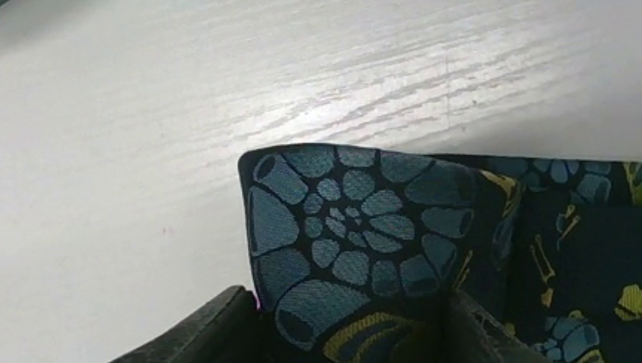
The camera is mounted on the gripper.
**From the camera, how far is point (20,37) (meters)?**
It's roughly 0.241 m from the lens.

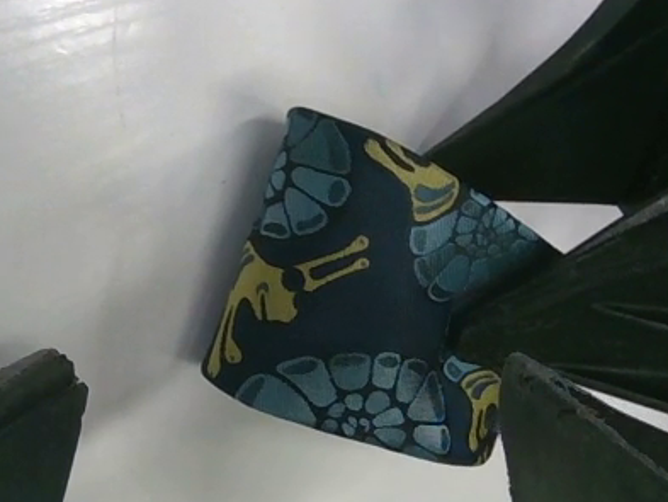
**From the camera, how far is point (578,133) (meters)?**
It's roughly 0.253 m from the lens.

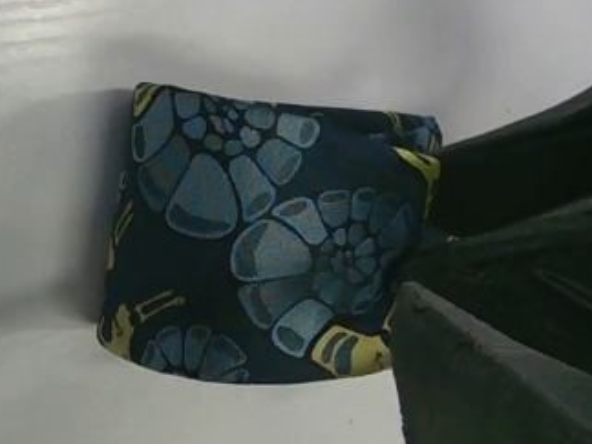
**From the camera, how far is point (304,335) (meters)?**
It's roughly 0.204 m from the lens.

